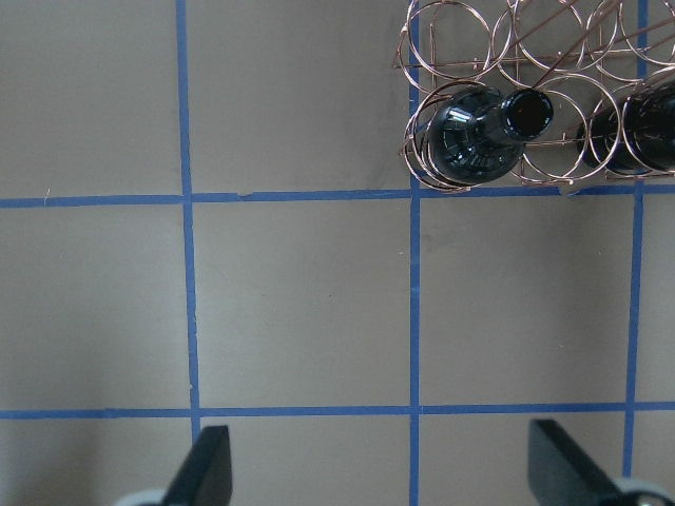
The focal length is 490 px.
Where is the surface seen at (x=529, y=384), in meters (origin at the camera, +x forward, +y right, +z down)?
(0.537, 0.205, 0.148)

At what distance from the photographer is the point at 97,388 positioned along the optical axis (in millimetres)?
544

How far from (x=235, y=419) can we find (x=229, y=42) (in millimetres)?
408

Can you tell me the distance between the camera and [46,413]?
21.58 inches

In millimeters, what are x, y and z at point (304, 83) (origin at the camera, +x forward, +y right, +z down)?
(510, -42, -174)

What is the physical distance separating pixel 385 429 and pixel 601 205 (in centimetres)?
33.8

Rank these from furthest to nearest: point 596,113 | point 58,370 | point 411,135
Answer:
point 58,370 → point 596,113 → point 411,135

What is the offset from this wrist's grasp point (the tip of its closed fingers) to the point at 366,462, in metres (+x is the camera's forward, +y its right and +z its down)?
(0.389, 0.015, 0.179)

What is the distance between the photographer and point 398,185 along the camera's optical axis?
519 mm

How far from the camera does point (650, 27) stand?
495 millimetres

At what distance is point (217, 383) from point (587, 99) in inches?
19.67

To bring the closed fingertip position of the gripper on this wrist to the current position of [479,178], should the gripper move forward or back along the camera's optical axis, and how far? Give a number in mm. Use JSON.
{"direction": "forward", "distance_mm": 208}

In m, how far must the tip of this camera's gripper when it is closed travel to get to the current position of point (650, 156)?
0.359

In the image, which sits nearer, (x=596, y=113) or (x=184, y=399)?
(x=596, y=113)

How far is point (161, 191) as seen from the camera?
52.3cm

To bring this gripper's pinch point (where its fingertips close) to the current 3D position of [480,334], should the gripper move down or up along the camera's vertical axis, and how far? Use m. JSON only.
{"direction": "down", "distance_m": 0.033}

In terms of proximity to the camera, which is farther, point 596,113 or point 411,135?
point 596,113

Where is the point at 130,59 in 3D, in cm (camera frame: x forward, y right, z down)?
(51.0, -22.4, -20.0)

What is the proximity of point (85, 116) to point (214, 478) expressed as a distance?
0.500 metres

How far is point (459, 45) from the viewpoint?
1.655 feet

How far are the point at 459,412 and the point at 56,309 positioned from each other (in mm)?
460

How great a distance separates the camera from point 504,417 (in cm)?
54.1

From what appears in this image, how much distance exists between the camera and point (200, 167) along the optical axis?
52.0cm

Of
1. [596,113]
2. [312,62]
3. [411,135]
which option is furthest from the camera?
[312,62]

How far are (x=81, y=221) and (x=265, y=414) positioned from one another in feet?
0.956

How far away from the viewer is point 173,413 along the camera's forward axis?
1.791 ft
